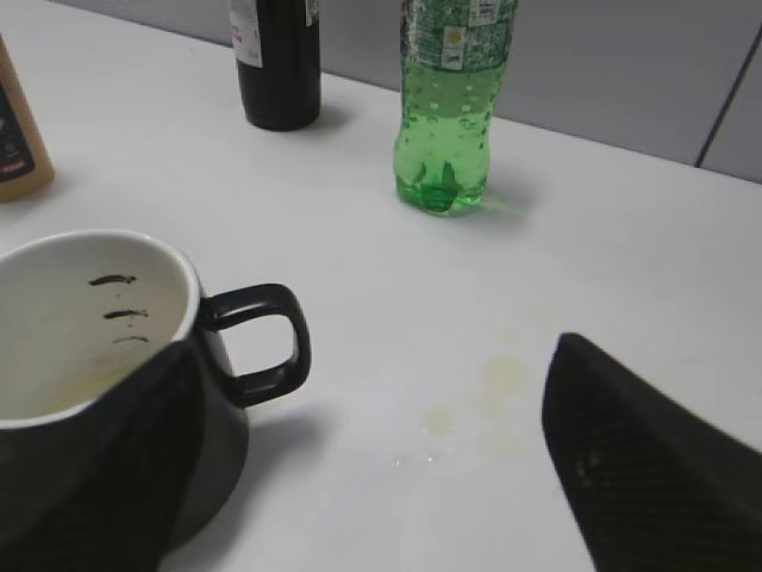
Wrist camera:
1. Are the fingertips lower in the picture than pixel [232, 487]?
No.
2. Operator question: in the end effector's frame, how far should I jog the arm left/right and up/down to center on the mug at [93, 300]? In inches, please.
4.0 inches left, 1.0 inches down.
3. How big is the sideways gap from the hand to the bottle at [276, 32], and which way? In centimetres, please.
5.8 centimetres left.
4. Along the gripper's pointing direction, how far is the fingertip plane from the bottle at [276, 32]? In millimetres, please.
304 millimetres.
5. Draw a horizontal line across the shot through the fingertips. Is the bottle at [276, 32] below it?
No.
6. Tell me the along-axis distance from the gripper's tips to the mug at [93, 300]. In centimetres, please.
9.1 centimetres.
